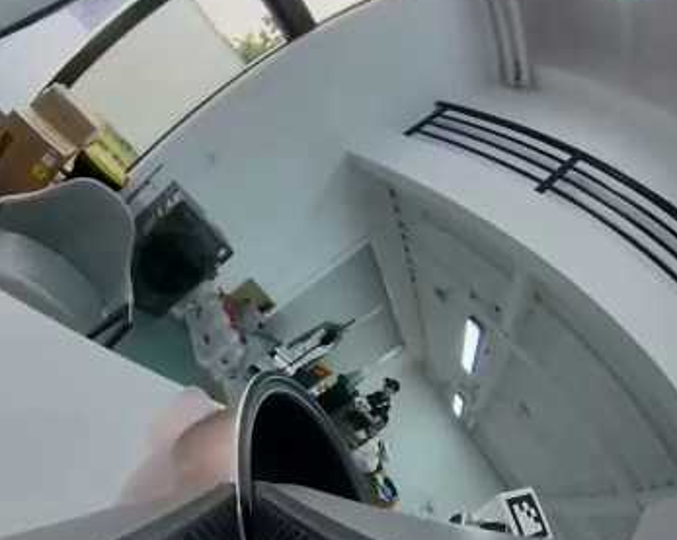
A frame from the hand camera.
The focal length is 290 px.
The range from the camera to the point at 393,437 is 20.2 feet.
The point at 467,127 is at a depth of 11.8 feet.
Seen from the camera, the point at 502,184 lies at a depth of 8.4 feet.
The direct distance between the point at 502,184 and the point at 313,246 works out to 7.9 feet.
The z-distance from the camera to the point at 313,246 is 13.8 feet.
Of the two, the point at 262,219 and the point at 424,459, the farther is the point at 424,459.
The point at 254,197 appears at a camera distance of 11.1 feet.
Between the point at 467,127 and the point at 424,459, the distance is 19.9 feet.
